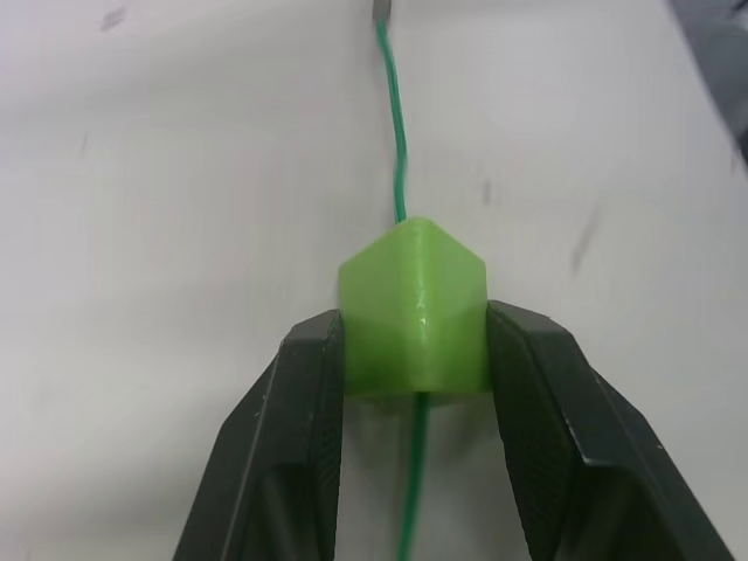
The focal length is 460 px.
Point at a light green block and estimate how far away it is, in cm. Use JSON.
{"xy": [414, 320], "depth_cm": 8.0}
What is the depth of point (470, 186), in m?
0.113
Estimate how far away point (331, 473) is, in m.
0.071
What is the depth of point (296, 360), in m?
0.071
